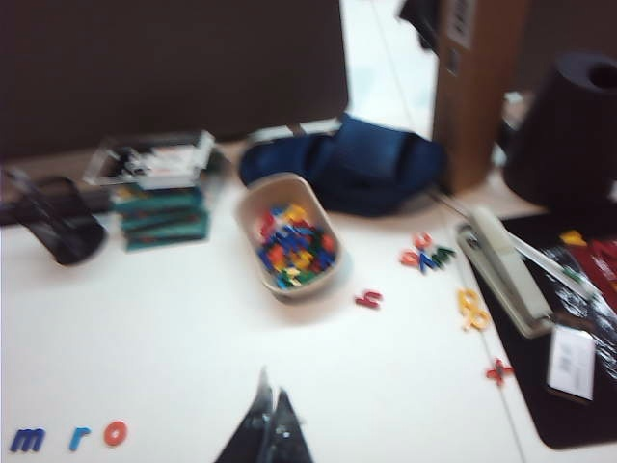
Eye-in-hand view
**Question:** Give the depth of the stapler relative to the camera.
**Answer:** 52.7 centimeters

**Question:** What length does the stapler have?
**Answer:** 16.0 centimeters

